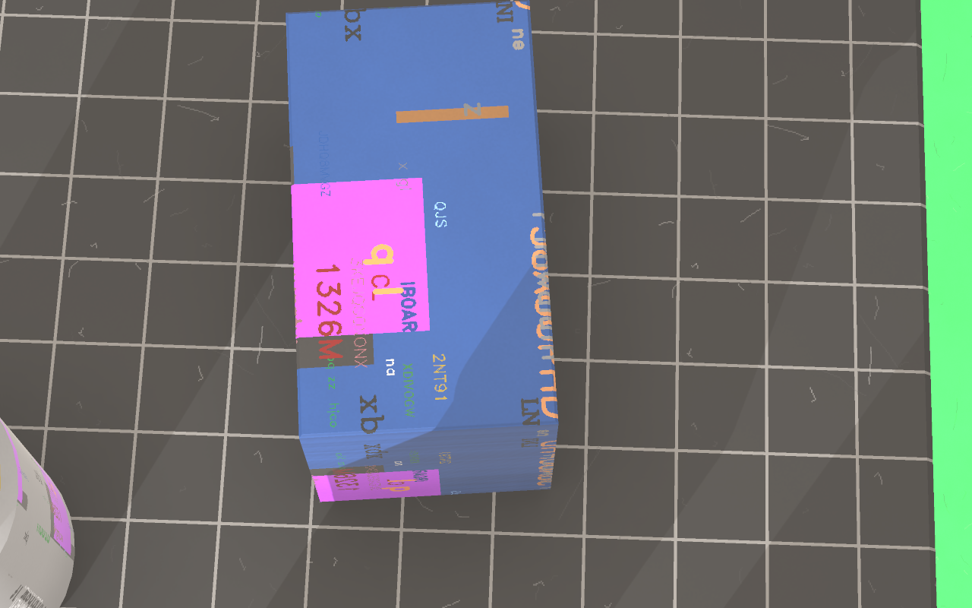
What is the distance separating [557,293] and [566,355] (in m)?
0.018

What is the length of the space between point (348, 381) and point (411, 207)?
48mm

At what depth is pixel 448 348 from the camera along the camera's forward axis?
539 mm

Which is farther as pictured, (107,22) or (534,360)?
(107,22)

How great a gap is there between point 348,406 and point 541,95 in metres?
0.143

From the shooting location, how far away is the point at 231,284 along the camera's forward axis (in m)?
0.620

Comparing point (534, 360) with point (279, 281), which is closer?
point (534, 360)

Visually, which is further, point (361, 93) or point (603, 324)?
point (603, 324)

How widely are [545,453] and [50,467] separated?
142 mm

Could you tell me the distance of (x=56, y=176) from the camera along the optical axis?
2.068 feet

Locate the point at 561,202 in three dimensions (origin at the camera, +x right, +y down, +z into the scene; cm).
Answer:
(2.2, -2.9, 62.8)

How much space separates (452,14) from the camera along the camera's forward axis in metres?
0.566

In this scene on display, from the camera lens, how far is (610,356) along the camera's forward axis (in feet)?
2.014

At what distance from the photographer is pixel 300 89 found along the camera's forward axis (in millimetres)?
560

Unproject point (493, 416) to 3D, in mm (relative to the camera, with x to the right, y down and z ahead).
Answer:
(2, 27, 534)

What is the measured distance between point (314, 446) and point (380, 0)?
16.4 cm

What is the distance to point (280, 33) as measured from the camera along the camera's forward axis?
644 mm

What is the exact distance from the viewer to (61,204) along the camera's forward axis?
62.8 centimetres

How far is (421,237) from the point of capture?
1.797 ft

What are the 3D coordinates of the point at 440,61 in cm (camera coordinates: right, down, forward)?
(-1.2, -6.2, 56.2)

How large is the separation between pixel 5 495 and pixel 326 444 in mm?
78
